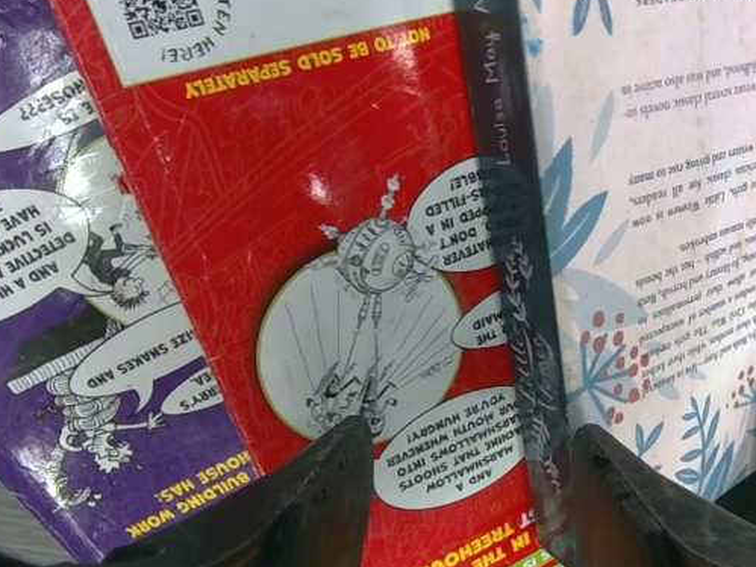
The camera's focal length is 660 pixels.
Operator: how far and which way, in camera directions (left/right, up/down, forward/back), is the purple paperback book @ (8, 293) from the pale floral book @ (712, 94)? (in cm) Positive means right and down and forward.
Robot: [-15.6, 4.3, 0.1]
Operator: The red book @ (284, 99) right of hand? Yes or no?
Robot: no
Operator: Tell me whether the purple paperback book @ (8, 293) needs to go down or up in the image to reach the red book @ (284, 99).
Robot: up
